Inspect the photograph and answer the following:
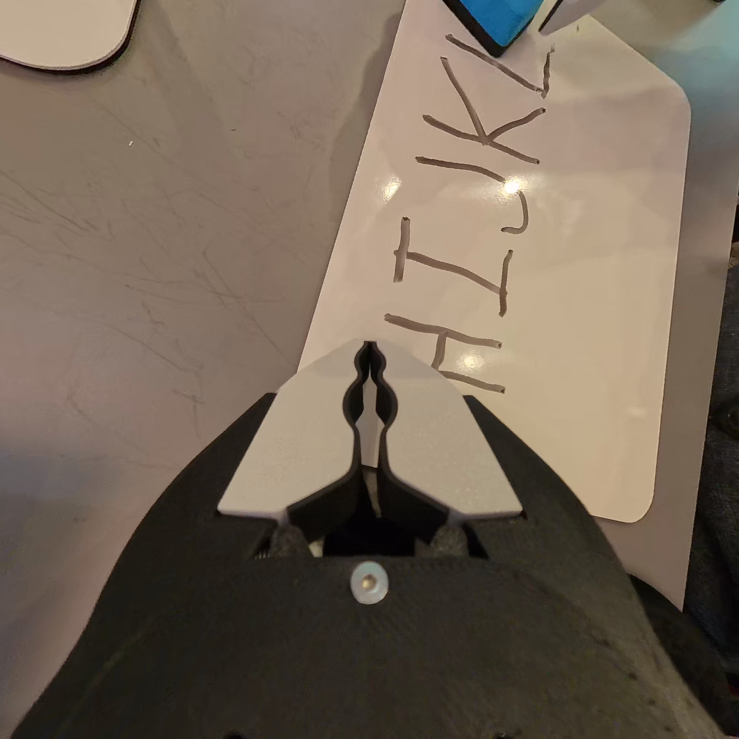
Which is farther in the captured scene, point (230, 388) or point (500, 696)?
point (230, 388)

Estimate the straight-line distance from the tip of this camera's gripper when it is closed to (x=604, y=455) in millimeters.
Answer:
159

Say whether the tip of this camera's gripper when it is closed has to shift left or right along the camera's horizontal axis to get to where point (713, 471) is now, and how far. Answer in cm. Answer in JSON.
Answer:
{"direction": "right", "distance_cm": 23.7}

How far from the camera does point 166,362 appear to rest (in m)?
0.123

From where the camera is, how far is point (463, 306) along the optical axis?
0.543 ft

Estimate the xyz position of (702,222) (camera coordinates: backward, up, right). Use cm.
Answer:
(-23.2, 11.0, 25.0)

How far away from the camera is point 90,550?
111 millimetres

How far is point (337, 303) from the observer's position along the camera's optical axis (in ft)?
0.478

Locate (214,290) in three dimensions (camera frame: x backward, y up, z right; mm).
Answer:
(-131, 33, -65)

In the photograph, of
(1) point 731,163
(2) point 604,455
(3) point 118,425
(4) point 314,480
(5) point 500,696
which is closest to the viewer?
(5) point 500,696

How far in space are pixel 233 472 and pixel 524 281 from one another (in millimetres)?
178

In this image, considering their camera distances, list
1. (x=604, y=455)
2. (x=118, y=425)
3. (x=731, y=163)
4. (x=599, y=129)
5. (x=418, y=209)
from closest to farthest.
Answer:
(x=118, y=425) → (x=418, y=209) → (x=604, y=455) → (x=599, y=129) → (x=731, y=163)

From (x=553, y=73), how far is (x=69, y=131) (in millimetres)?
265

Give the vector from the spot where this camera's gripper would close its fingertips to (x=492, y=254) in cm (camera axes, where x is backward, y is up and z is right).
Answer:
(-3.0, 5.4, 6.8)

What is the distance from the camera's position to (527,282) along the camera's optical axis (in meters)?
0.179

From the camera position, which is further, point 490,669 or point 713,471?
point 713,471

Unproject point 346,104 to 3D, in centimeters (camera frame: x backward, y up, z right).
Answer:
(-15.5, 13.3, -1.1)

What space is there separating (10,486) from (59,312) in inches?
2.45

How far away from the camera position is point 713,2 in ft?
0.856

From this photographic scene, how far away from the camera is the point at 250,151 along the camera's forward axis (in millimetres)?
140

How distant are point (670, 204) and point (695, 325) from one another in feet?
0.290

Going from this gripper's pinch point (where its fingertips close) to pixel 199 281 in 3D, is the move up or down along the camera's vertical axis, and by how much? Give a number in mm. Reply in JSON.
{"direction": "up", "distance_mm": 26}

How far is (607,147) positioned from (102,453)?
0.328 meters

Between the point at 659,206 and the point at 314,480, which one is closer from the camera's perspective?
the point at 314,480

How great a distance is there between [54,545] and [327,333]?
0.410 ft

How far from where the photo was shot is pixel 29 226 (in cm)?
11.4

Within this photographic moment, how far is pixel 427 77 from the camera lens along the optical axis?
17.0 cm
